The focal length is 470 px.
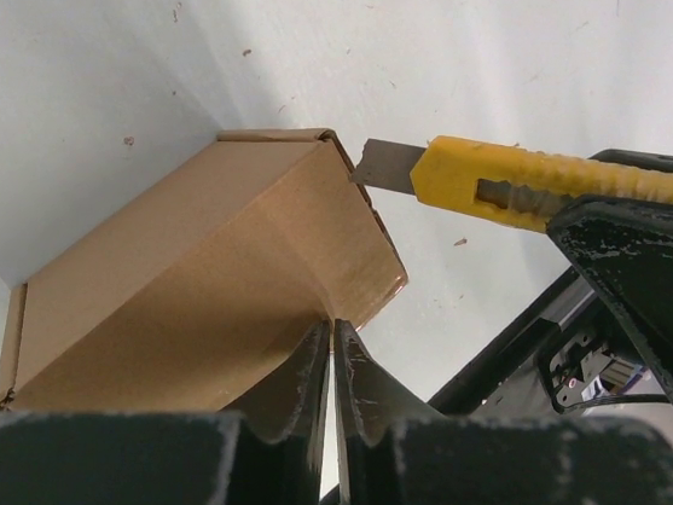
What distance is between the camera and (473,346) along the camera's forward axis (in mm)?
354

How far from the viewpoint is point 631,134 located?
403mm

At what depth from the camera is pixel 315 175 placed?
13.9 cm

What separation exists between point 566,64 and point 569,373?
25.7 cm

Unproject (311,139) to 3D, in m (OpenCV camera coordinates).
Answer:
(-0.008, -0.034, 0.144)

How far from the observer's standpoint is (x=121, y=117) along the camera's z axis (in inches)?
7.81

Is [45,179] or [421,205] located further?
[421,205]

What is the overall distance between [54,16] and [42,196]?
69 millimetres

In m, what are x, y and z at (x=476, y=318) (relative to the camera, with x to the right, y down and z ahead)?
(0.104, 0.049, 0.350)

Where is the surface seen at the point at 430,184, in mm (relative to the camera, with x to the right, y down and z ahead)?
(25, -18, 126)

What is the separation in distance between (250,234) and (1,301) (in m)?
0.13

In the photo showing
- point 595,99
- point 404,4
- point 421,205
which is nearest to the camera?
point 404,4

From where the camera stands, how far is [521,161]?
0.11 metres

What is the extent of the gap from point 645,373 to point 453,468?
573 mm

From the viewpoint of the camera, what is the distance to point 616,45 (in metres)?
0.37

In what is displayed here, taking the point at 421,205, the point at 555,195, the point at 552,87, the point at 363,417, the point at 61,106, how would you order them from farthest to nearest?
1. the point at 552,87
2. the point at 421,205
3. the point at 61,106
4. the point at 555,195
5. the point at 363,417

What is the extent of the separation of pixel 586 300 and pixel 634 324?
34.0 cm

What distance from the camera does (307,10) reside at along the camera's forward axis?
231mm

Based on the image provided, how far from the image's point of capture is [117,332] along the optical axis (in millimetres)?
118

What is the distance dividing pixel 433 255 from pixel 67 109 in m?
0.22

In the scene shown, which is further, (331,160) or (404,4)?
(404,4)

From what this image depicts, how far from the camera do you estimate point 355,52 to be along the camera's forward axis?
9.84 inches

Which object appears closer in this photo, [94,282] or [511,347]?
[94,282]
